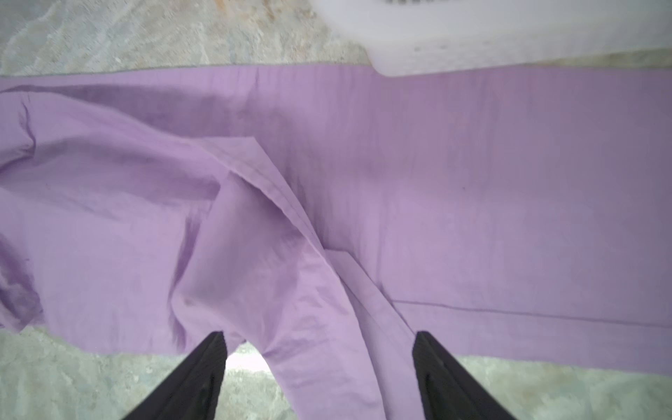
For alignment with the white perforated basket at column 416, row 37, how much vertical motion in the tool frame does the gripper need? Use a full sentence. In the wrist view, the vertical jog that puts the tool tip in line with the white perforated basket is 102 mm up.
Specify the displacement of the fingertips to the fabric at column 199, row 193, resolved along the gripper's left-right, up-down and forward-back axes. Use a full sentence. Getting the fingertips onto the fabric requires moving 104 mm to the left, 13 mm up and 116 mm forward.
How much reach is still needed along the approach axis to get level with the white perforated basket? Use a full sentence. Along where the gripper points, the separation between its tips and the white perforated basket is 37 mm.
